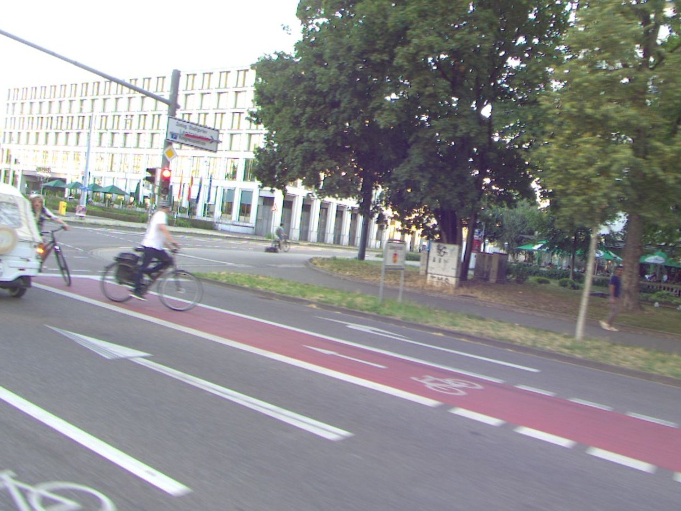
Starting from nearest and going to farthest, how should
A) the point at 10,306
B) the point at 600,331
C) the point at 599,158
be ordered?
the point at 10,306
the point at 599,158
the point at 600,331

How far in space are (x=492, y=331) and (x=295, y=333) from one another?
14.9ft

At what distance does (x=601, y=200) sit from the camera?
925 cm

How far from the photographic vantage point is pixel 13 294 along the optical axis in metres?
9.46

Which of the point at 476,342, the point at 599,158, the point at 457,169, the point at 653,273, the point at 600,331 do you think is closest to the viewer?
the point at 599,158

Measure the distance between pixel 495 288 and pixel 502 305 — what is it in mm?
3006

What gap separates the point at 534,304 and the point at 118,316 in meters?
12.4

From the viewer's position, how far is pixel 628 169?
946cm

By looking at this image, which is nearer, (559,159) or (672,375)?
(672,375)

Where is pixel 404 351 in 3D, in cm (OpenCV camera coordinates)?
(106, 150, 880)

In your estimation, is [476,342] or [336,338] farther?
[476,342]

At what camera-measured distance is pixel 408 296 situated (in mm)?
17337

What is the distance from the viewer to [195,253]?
26.8 m

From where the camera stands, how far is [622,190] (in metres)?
9.67

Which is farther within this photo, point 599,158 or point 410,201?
point 410,201

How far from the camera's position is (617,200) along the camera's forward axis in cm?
954

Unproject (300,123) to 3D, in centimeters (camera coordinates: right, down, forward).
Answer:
(-129, -426, 1846)

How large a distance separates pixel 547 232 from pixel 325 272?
20.5m

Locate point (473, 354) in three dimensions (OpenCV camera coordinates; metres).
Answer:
(2.34, 1.67, 9.35)

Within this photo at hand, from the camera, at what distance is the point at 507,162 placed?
18815 millimetres

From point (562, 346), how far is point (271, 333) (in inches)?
226

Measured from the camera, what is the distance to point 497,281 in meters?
22.9

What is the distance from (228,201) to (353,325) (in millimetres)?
71029
